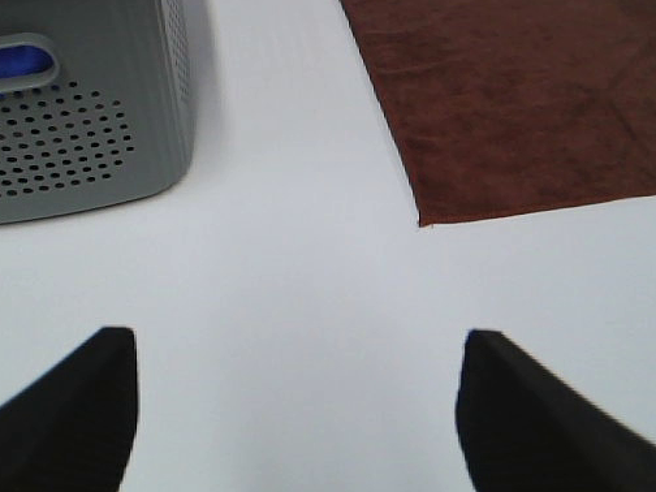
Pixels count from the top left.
nearer of the spot at [517, 352] and the spot at [138, 74]: the spot at [517, 352]
nearer of the spot at [378, 42] and the spot at [449, 417]: the spot at [449, 417]
the spot at [432, 234] depth (from camera): 45.9 cm
the spot at [595, 352] depth estimate: 40.7 cm
